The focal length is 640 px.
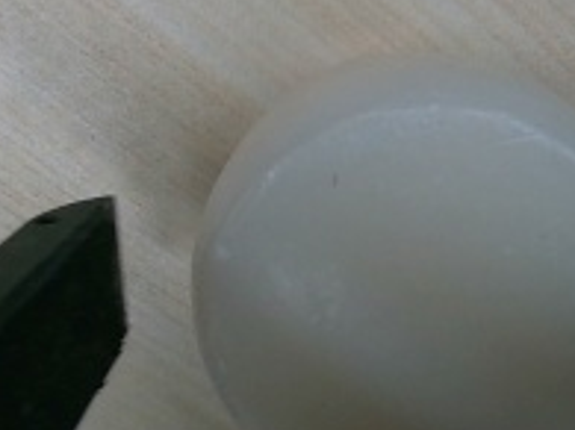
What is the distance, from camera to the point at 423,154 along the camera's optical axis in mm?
74

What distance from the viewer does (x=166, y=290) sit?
0.125 metres

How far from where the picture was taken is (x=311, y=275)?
79mm

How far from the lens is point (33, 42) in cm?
11.2

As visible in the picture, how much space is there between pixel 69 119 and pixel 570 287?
3.41 inches

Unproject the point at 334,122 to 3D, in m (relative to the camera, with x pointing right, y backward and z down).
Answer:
(0.006, -0.075, -0.011)

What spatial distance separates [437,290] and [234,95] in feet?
0.175

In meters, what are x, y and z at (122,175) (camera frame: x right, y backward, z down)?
(-0.030, -0.118, -0.007)

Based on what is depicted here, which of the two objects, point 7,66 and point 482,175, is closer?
point 482,175

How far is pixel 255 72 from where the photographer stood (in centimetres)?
11.0

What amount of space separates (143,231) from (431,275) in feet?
0.205

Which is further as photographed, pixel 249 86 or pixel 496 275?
pixel 249 86

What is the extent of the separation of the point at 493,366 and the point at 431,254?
0.017 m

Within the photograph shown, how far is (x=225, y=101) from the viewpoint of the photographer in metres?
0.112

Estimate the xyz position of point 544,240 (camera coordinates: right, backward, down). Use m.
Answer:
(0.031, -0.076, 0.003)

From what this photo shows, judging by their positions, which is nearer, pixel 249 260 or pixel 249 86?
pixel 249 260

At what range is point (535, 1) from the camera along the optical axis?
103 millimetres

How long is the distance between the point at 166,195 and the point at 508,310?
66mm

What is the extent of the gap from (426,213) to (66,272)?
4.3 centimetres

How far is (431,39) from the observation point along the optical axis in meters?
0.106

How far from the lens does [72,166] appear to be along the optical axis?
0.388 ft
